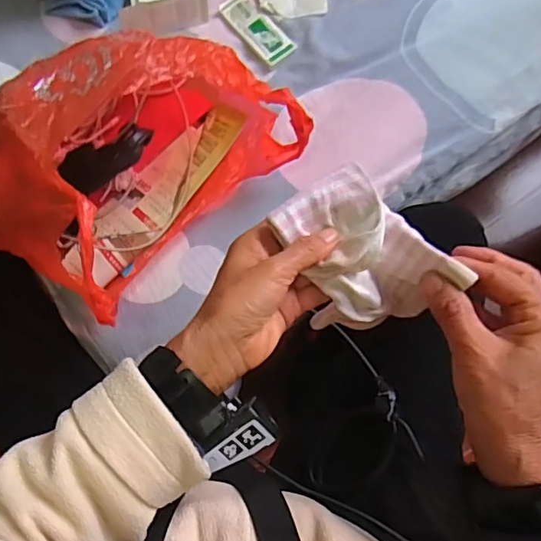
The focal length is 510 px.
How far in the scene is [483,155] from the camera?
613 mm

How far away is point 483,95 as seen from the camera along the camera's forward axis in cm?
54.3

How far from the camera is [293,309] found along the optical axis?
14.69 inches

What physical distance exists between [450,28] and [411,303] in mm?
294

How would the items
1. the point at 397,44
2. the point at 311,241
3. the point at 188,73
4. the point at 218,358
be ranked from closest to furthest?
the point at 218,358
the point at 311,241
the point at 188,73
the point at 397,44

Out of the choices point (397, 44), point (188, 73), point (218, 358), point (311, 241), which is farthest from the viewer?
point (397, 44)

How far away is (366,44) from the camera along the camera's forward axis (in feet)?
1.847

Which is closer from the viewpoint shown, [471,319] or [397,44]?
[471,319]

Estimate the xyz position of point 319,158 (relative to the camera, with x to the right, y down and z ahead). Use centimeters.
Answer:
(4.1, -9.9, 52.3)

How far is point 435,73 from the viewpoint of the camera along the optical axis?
542mm

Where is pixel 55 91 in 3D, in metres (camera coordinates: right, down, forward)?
(-0.173, -0.140, 0.415)

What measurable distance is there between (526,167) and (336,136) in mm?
645

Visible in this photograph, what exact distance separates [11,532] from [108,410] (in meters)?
0.089

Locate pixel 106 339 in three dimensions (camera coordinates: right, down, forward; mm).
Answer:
(-163, 69, 486)

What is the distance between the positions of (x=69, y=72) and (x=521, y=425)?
0.411 metres

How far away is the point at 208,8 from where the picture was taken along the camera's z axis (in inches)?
22.45

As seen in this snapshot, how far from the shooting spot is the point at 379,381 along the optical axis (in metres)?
0.479

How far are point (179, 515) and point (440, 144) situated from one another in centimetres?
40.7

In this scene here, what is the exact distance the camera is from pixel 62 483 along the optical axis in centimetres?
26.4

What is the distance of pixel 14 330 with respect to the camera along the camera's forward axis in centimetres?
49.5

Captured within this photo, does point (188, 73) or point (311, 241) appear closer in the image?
point (311, 241)

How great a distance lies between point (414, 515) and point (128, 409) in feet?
0.944

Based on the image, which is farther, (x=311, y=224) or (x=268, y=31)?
(x=268, y=31)
